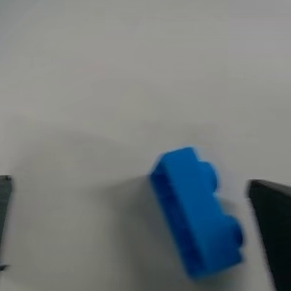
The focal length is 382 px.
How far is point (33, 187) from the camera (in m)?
0.107
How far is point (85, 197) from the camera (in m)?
0.107
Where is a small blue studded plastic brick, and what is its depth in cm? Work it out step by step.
Pixel: (199, 211)
Opposite edges: (173, 151), (221, 270)
Span in the image = sqrt((221 - 173)**2 + (270 - 151)**2) = 128 px
Real span ~ 3.2 cm
Distance = focal length * real span / span in the image = 382 * 3.2 / 128 = 9.6 cm
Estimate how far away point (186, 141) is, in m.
0.113
